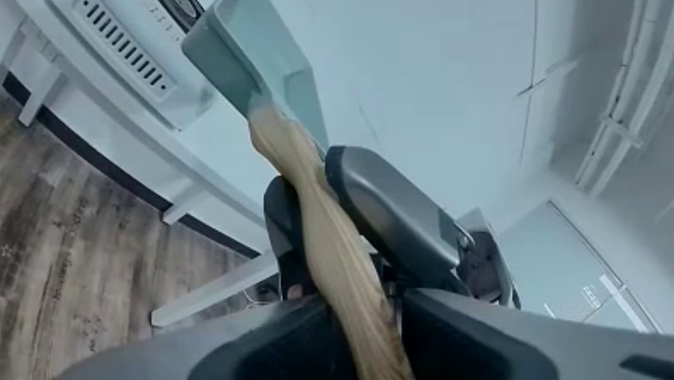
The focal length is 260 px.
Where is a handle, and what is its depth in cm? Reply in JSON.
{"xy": [334, 264], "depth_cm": 9.7}
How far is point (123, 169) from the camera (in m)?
0.89
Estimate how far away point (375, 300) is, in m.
0.09
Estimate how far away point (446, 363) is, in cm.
7.5
